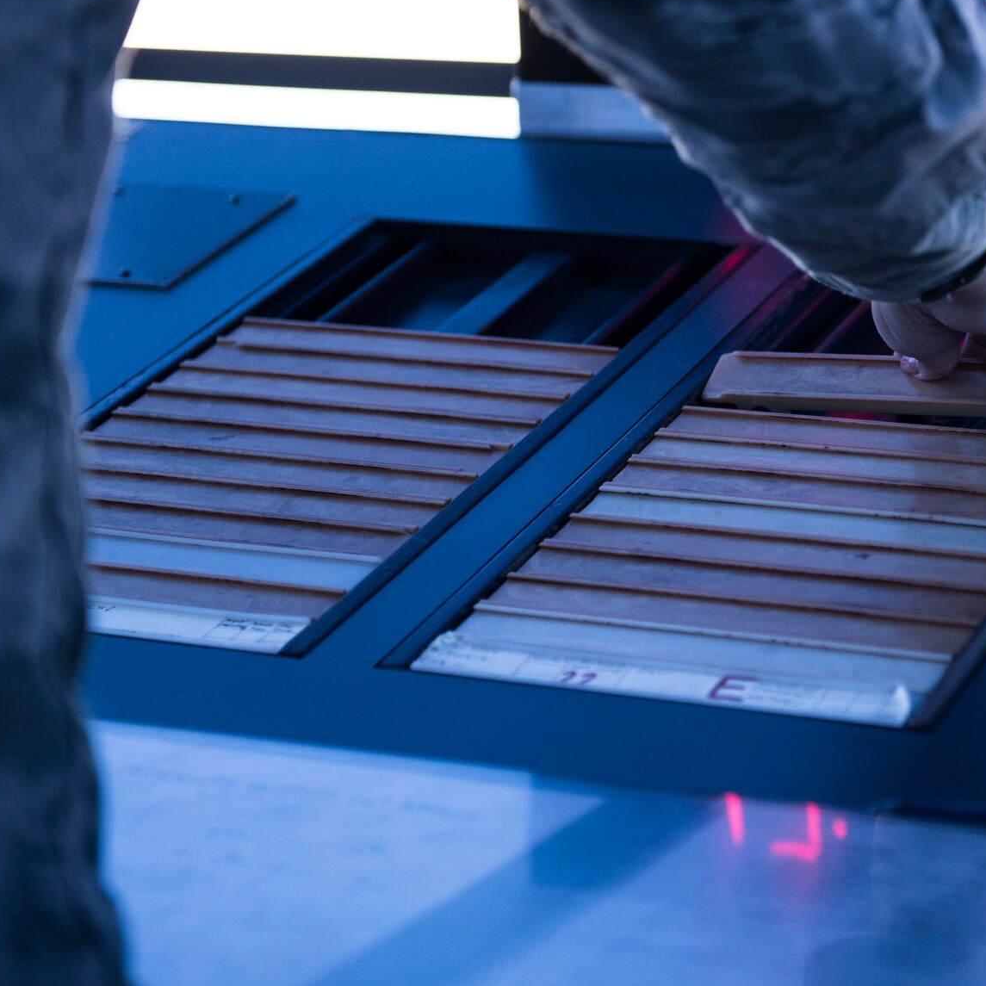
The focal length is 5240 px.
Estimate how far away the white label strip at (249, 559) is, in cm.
235.8
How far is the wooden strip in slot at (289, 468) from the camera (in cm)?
243.6
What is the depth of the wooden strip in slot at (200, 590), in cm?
233.3
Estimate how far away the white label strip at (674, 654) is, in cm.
225.5
